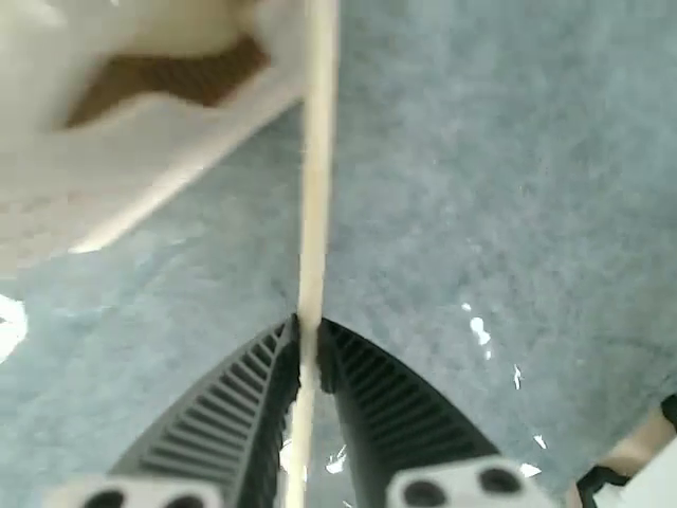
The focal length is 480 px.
Prompt: Need depth of pixel column 465, row 195 from the camera.
Response: 19.9 centimeters

Prompt: How far is pixel column 560, row 25 from where the picture was taken?
Response: 18.4 centimeters

Prompt: How much distance separates the camera from pixel column 160, row 309?
Response: 20.9 centimeters

Prompt: What is the distance between pixel column 560, row 25 and pixel column 343, row 60, measured point to point?
Response: 8.4 centimeters

Prompt: How far away from the viewer does pixel column 240, row 255 sit?
Response: 20.4 centimeters

Prompt: Find the distance between pixel column 114, row 302 and the camera.
Response: 20.8 centimeters

Prompt: I'd like to know the distance between pixel column 465, row 195 and pixel column 160, row 309.
Response: 14.0 centimeters

Prompt: Range to pixel column 257, row 305?
Response: 20.8 centimeters

